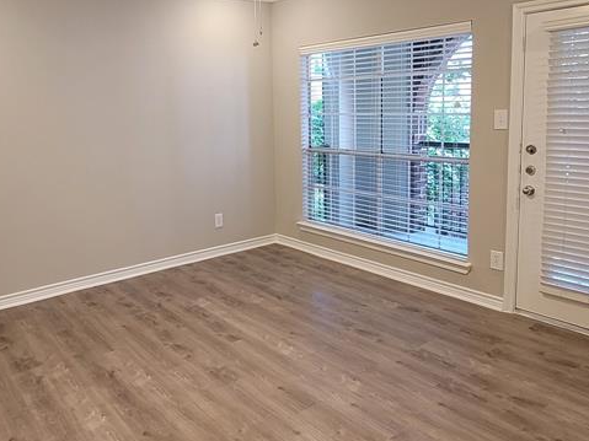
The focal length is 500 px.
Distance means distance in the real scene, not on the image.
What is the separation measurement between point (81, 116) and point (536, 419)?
11.3 feet

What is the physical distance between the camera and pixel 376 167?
4372 mm

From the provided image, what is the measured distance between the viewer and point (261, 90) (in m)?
4.85

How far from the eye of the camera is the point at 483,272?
12.4 feet

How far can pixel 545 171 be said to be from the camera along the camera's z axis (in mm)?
3349

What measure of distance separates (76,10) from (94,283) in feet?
7.18

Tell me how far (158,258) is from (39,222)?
3.61 feet

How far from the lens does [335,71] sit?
4456mm

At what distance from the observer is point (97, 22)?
3.61 meters

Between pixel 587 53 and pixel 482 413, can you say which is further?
pixel 587 53

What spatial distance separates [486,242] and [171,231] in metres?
2.53

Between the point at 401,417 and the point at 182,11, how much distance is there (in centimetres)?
348

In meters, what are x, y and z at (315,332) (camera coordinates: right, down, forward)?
(0.09, 0.69, 3.33)

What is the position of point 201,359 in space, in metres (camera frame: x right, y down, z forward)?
(-0.58, 0.79, 2.95)

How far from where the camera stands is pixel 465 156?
148 inches

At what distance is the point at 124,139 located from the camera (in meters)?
3.94

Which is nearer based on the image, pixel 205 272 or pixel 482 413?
pixel 482 413

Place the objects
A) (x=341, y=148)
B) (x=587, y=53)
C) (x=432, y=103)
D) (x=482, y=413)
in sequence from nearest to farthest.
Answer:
(x=482, y=413), (x=587, y=53), (x=432, y=103), (x=341, y=148)

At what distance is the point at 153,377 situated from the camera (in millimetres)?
2741

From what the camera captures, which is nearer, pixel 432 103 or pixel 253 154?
pixel 432 103

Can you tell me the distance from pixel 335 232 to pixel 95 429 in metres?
2.88

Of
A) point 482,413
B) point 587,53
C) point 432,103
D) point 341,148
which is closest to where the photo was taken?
point 482,413

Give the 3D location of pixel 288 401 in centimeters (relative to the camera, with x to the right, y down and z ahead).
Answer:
(-6, 88, 259)
